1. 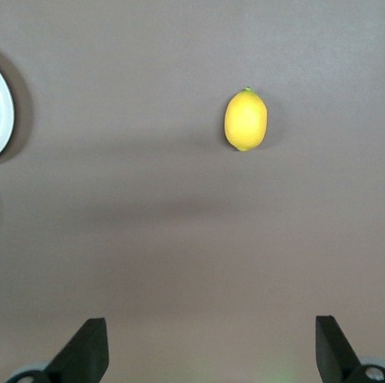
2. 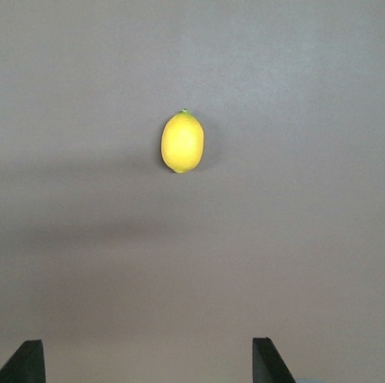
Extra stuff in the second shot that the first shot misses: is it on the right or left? right
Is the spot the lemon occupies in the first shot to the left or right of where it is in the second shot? right
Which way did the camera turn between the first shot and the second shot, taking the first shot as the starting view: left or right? right
